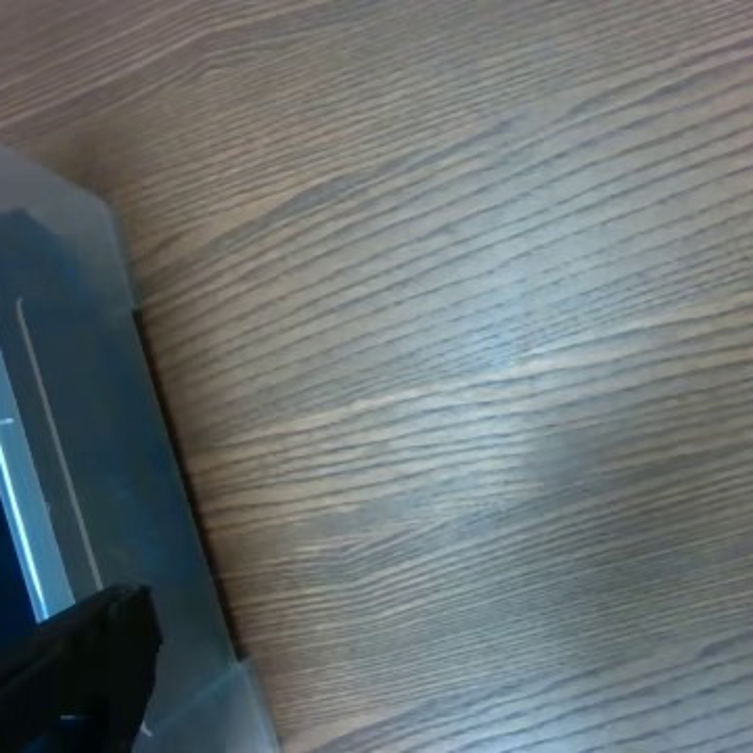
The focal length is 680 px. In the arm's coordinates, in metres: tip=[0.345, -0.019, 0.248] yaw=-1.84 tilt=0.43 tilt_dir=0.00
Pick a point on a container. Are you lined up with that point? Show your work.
Container: pixel (19, 229)
Going straight down, the gripper lands at: (535, 436)
Gap right in the image ≈ -0.221 m
Gap up in the image ≈ 0.096 m
Image right, in the arm's axes = (cos(yaw), sin(yaw)) = (cos(-1.84), sin(-1.84)) = (-0.266, -0.964)
Image up, in the arm's axes = (-sin(yaw), cos(yaw)) = (0.964, -0.266)
Move = gap right × image right + gap up × image up = -0.221 × (-0.266, -0.964) + 0.096 × (0.964, -0.266) = (0.151, 0.188) m
Target = tip + move = (0.345, -0.019) + (0.151, 0.188) = (0.496, 0.169) m
Length of the move = √(0.151² + 0.188²) = 0.241 m
Lined up (within 0.02 m)? 0.241 ≥ 0.02, so no
